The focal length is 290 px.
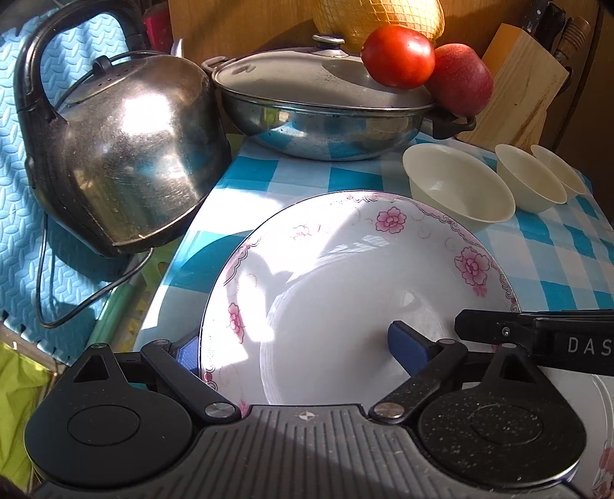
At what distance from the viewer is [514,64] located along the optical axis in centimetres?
25.0

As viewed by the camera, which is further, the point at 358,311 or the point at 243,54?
the point at 243,54

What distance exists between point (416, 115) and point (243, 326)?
0.25m

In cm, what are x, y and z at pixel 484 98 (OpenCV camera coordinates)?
(18.0, -16.2, 21.5)

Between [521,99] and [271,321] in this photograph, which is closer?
[271,321]

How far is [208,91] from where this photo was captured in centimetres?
25.8

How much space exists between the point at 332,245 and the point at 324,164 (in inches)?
6.11

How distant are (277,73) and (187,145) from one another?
115 mm

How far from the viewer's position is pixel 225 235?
22.8 cm

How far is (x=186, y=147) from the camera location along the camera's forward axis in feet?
0.85

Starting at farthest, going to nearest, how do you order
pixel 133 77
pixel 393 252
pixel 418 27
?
pixel 418 27
pixel 133 77
pixel 393 252

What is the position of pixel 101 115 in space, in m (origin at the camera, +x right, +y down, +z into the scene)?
(-0.184, -0.129, 0.184)

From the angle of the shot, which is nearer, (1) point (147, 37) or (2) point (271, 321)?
(2) point (271, 321)

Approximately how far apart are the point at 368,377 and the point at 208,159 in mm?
265

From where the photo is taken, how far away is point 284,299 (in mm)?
161

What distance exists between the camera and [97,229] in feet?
0.79

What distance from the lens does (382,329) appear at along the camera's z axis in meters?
0.16

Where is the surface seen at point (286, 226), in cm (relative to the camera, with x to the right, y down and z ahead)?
(-1.1, -1.8, 15.6)

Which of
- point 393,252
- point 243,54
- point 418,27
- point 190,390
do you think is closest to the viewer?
point 190,390

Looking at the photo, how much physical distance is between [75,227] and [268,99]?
0.22m

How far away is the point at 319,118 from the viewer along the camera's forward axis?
0.748ft

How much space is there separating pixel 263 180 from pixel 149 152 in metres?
0.12

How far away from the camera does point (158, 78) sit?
21.5 centimetres
